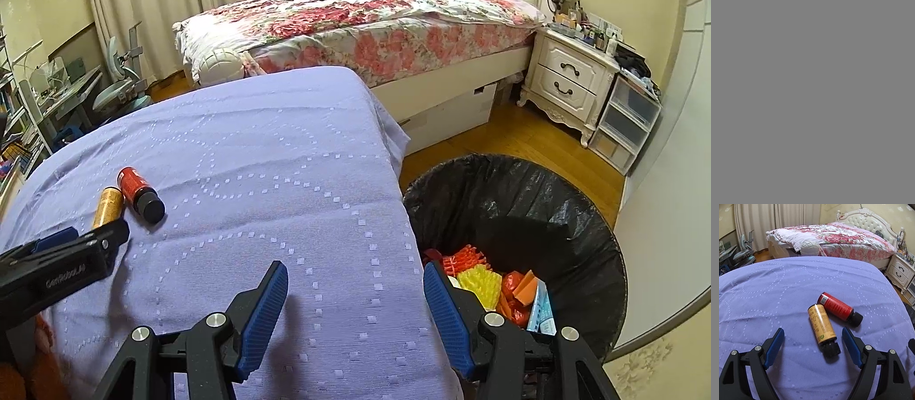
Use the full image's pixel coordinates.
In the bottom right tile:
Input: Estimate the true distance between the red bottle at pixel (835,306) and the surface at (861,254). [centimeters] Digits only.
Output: 76.6
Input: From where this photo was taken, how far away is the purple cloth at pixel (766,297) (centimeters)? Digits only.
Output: 15.7
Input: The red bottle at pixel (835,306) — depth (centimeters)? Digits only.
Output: 12.6
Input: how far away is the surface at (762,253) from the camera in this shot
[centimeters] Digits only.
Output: 196.3
